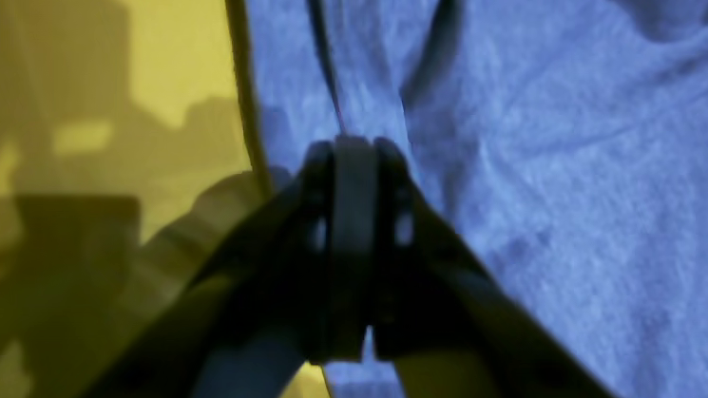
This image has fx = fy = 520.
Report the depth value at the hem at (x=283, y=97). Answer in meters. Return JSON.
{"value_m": 0.170}
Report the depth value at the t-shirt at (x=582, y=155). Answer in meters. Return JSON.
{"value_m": 0.206}
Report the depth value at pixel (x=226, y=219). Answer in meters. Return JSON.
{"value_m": 0.167}
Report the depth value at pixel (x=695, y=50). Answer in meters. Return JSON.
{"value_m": 0.222}
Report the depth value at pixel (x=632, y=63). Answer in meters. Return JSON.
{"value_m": 0.214}
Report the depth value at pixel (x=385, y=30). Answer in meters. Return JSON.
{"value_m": 0.175}
